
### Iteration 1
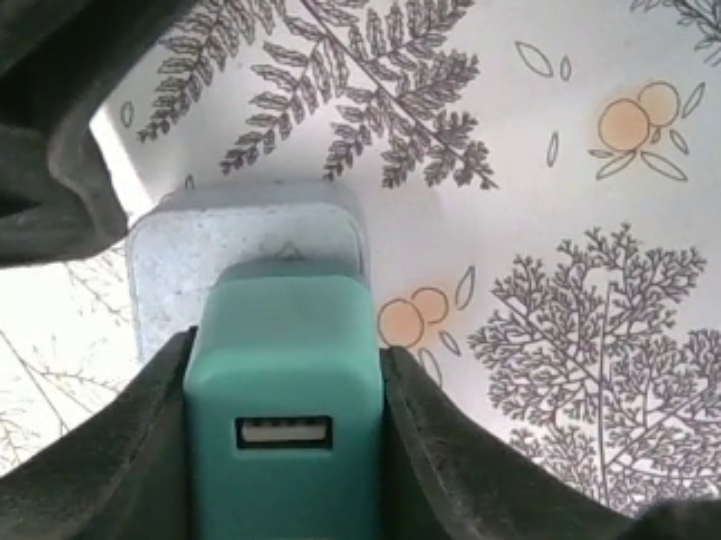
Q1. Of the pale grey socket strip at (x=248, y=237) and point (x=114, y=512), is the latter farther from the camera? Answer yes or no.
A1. No.


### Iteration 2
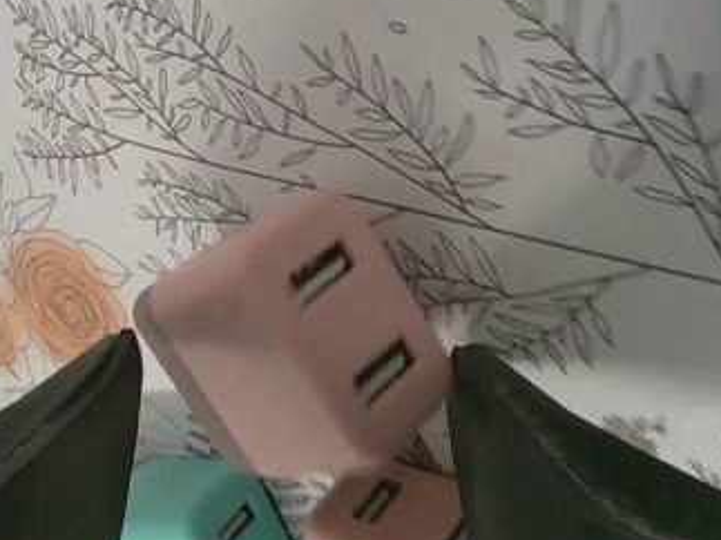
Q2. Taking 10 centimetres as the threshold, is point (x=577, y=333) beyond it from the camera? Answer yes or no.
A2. Yes.

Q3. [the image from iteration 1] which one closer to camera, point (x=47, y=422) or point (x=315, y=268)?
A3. Point (x=315, y=268).

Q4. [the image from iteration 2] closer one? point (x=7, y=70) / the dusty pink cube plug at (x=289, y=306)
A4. The dusty pink cube plug at (x=289, y=306).

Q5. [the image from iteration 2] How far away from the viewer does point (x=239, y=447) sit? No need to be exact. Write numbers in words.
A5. Fifteen centimetres.

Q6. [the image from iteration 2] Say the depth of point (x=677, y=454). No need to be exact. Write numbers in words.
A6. Fifteen centimetres.

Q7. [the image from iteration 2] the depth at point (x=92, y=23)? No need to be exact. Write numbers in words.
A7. Sixteen centimetres.

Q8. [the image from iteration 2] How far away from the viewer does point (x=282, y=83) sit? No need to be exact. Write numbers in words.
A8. Fifteen centimetres.

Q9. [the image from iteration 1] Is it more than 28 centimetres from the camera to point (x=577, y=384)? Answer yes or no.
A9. No.

